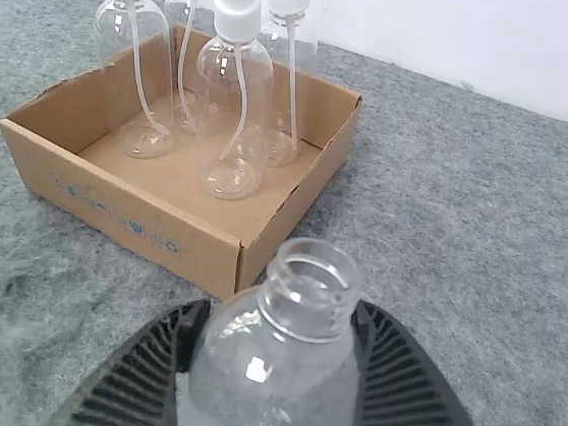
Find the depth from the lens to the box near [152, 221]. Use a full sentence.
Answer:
The estimated depth of the box near [152, 221] from the camera is 0.227 m.
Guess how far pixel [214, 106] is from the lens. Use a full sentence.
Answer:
Pixel [214, 106] is at a depth of 0.258 m.
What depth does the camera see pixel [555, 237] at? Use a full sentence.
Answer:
Looking through the camera, pixel [555, 237] is about 0.315 m away.
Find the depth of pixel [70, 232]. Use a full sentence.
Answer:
As far as I can tell, pixel [70, 232] is 0.266 m from the camera.
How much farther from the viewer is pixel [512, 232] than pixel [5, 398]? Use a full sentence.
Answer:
From the viewpoint, pixel [512, 232] is farther than pixel [5, 398] by approximately 0.112 m.
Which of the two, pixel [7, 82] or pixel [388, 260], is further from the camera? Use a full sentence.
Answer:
Of pixel [7, 82] and pixel [388, 260], the one with the larger depth is pixel [7, 82].
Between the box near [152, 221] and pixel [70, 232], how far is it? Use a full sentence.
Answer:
The box near [152, 221] lies at a distance from pixel [70, 232] of about 0.071 m.
